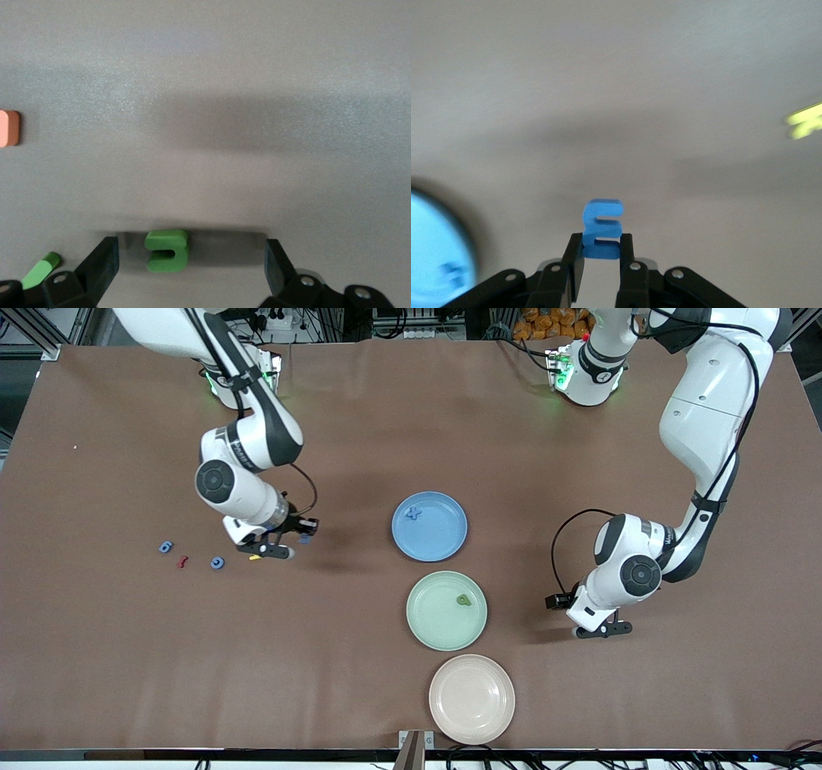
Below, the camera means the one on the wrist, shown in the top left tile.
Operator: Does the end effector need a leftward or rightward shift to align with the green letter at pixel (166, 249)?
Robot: left
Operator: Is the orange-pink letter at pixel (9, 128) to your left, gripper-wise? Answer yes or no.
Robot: yes
